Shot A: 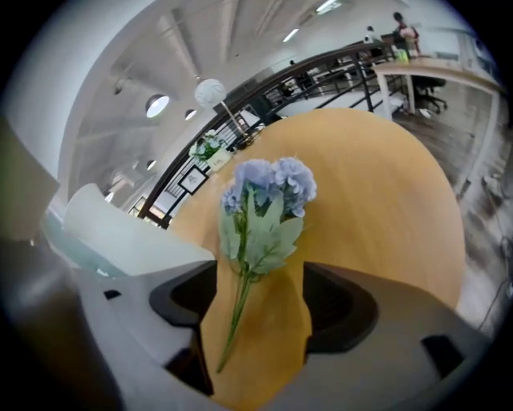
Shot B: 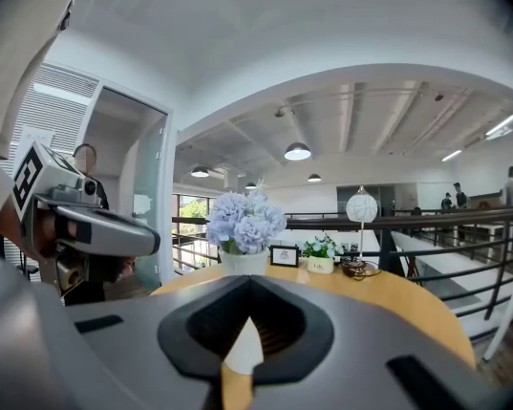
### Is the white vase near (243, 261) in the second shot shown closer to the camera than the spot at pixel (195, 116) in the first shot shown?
yes

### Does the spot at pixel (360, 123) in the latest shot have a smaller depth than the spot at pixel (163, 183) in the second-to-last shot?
no

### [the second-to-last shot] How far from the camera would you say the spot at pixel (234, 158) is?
21 inches

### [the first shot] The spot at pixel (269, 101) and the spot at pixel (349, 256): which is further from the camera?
the spot at pixel (269, 101)

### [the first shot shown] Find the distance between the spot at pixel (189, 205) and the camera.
23 inches

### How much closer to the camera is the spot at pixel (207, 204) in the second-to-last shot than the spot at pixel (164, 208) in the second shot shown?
41 inches

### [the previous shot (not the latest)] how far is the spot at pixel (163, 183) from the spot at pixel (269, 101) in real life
228 inches

